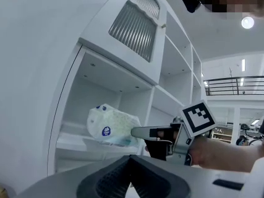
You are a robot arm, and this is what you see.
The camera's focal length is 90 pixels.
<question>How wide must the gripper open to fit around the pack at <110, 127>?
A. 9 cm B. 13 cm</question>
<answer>A. 9 cm</answer>
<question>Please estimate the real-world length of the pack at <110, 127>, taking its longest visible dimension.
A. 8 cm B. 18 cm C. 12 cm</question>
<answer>C. 12 cm</answer>
